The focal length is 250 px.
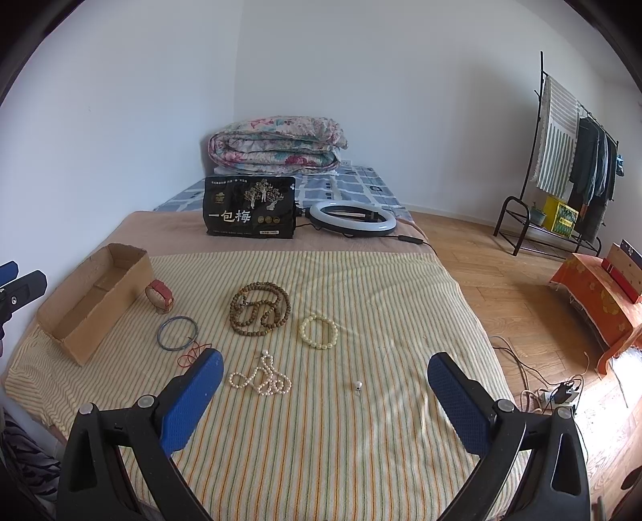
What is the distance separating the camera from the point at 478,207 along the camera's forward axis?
176.7 centimetres

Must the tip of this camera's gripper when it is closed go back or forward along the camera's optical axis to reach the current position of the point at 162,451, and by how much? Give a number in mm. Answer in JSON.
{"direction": "back", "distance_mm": 86}

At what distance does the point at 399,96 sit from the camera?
1.318 meters

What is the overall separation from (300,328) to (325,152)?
110.6 cm

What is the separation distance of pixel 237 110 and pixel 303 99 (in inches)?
18.83

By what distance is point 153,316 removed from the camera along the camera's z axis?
1.139ft

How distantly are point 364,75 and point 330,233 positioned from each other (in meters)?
1.428

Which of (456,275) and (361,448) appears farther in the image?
(456,275)

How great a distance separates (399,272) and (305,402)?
33.2 cm

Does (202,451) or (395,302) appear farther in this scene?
(395,302)

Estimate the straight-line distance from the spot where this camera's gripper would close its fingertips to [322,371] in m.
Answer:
0.196

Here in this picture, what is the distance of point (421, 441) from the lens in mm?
226

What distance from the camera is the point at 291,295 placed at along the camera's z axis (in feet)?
1.380

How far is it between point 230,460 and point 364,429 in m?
0.154

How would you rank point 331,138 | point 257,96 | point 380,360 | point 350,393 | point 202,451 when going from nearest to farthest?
point 202,451 → point 350,393 → point 380,360 → point 331,138 → point 257,96

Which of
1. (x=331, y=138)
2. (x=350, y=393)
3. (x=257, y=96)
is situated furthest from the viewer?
(x=257, y=96)

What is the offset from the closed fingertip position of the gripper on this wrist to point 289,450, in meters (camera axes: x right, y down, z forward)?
(-0.038, 0.148, 0.087)

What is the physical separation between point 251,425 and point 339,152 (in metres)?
1.280

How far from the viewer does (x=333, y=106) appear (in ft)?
4.556

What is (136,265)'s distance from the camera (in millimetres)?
357

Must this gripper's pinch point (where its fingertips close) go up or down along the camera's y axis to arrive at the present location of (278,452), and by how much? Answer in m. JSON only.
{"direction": "down", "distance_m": 0.149}

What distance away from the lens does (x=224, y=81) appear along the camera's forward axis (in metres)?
1.110

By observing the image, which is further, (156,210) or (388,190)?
(388,190)

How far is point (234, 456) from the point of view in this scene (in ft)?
0.660

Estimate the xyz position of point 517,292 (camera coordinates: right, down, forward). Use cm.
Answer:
(105.8, 7.5, 104.4)

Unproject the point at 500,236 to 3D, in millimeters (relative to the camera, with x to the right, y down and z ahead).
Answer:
(1503, -360, 1681)

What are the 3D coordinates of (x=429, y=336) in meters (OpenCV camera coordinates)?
(0.172, 0.093, 0.366)
